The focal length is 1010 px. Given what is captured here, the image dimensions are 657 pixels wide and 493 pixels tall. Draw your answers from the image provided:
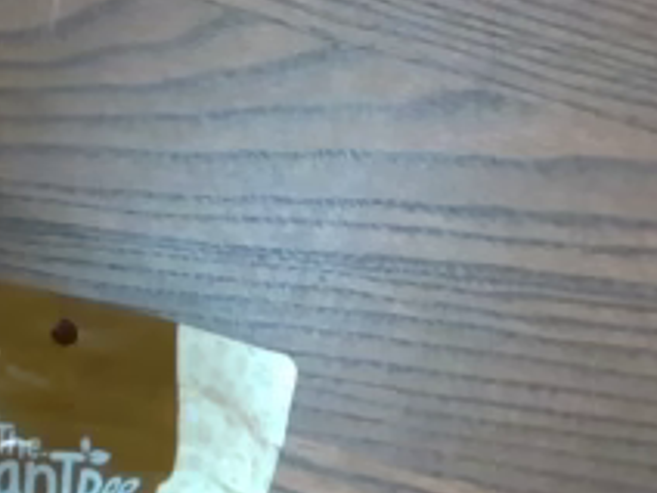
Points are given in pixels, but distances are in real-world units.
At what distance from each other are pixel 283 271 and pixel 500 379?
0.076m

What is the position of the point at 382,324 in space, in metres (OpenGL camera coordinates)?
(0.015, -0.024, -0.318)

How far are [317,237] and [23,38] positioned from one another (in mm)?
106

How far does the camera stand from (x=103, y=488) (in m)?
0.249

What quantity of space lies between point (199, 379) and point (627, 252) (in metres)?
0.143

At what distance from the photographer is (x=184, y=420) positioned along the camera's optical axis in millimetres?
272

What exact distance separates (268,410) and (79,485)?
7.3 cm

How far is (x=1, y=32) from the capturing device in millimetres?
288

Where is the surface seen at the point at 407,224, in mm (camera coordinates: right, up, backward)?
(22, 6, -321)

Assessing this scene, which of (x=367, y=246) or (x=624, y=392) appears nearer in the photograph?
(x=367, y=246)

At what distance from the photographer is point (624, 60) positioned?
0.341 metres

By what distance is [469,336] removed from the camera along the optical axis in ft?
1.067

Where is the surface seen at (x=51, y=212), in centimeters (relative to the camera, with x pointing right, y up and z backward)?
(-8.2, 1.0, -29.0)

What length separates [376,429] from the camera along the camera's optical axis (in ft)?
1.038

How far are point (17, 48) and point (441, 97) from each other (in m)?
0.129

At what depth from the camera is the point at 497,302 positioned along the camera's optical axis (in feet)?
1.076

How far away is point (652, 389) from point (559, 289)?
4.4cm

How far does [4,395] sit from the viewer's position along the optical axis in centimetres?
24.1

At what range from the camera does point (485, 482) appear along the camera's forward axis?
326 mm
